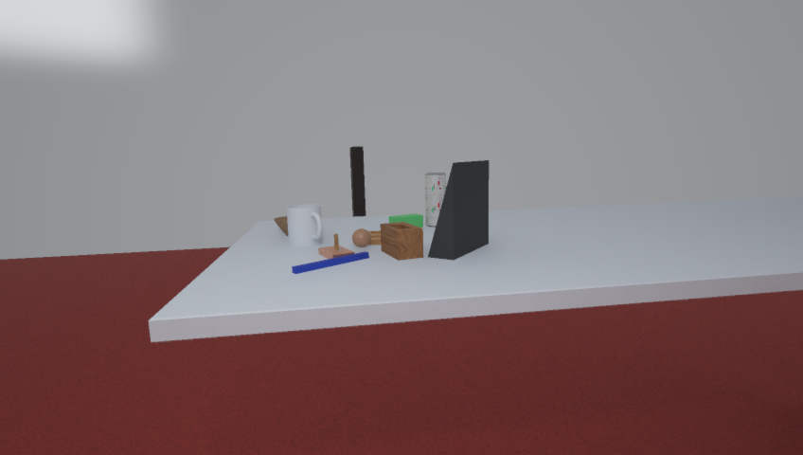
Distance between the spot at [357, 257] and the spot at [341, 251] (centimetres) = 4 cm
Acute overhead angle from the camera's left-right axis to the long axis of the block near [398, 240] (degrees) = 68 deg
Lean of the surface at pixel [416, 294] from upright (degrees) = 90 deg
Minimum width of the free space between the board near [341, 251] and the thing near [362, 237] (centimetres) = 3 cm
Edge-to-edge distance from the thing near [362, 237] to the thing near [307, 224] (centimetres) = 6 cm
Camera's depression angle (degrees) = 9 deg
